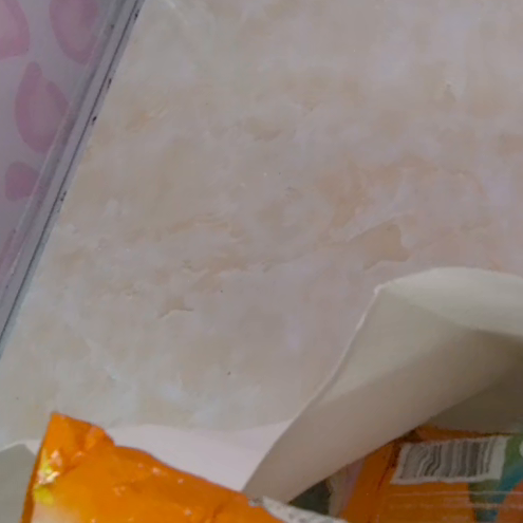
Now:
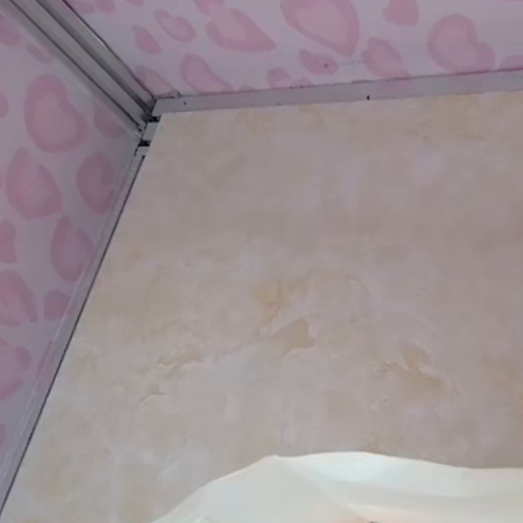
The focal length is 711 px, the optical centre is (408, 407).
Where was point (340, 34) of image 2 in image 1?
out of view
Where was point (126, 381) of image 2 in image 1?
[136, 289]
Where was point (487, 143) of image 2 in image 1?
out of view
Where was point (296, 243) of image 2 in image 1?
[377, 120]
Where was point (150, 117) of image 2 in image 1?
out of view
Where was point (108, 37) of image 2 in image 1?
out of view
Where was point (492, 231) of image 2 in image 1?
out of view
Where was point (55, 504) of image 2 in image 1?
hidden
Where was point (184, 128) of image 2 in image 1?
out of view
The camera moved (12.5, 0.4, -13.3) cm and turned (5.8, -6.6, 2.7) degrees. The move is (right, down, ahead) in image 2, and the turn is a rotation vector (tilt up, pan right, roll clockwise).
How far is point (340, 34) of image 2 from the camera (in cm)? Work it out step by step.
Same point in image 1: out of view, so can't triangulate
Depth by eye ≈ 63.4 cm
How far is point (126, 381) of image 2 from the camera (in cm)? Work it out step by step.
Same point in image 1: (136, 289)
Lens distortion: small, but non-square pixels can throw off triangulation
Depth by eye ≈ 64.8 cm
